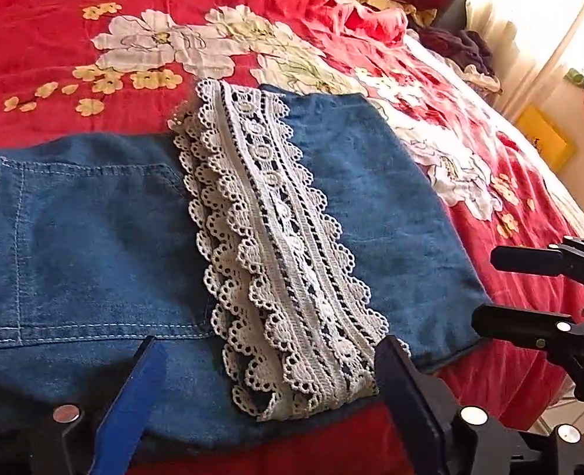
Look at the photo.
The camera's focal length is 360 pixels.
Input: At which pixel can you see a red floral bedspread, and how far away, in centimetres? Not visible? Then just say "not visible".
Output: 34,51, 24.6 cm
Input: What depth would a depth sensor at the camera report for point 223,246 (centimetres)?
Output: 16.9 cm
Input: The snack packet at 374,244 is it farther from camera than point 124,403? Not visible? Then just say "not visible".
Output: not visible
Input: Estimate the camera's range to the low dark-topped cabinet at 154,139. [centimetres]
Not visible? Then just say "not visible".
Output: not visible
